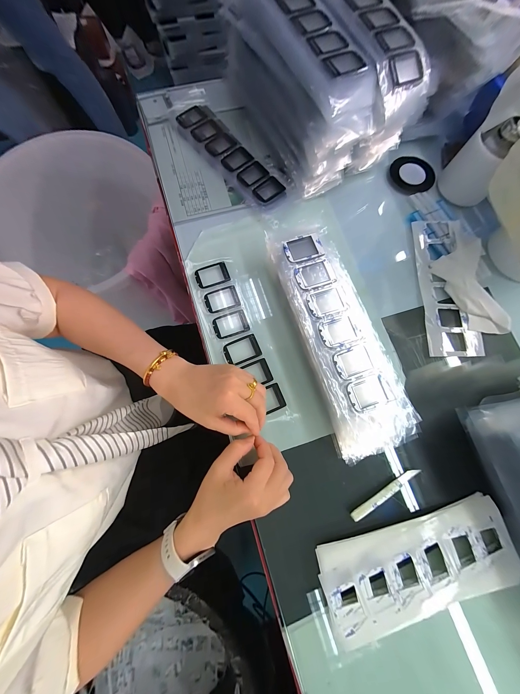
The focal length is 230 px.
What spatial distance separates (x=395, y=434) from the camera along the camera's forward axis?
274 mm

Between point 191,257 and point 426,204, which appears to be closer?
point 191,257

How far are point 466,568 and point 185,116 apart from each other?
0.794 m

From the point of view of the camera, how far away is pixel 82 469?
22.1 centimetres

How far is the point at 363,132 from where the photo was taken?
13.19 inches

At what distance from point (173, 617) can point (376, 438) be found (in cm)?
80.3

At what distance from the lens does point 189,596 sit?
435mm

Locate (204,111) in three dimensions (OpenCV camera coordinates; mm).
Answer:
(-101, -428, 422)

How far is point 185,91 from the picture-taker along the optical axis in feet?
1.411

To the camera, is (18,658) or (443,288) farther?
(443,288)

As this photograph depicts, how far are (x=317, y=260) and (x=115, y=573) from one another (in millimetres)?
471

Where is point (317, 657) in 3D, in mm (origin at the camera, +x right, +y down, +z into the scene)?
(67, 360, 269)

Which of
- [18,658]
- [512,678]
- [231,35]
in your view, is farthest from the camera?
[231,35]

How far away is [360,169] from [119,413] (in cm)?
54.4

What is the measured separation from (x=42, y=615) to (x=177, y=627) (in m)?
0.686

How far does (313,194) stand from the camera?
0.410 m

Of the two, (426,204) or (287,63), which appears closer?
(287,63)

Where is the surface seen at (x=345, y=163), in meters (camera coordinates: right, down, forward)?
(0.139, -0.300, 0.378)

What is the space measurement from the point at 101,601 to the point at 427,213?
28.41 inches

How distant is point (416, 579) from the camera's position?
0.280 metres

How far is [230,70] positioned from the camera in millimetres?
420

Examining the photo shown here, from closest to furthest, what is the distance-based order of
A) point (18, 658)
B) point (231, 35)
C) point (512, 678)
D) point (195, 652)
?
point (18, 658)
point (512, 678)
point (231, 35)
point (195, 652)

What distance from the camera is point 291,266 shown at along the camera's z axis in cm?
30.9
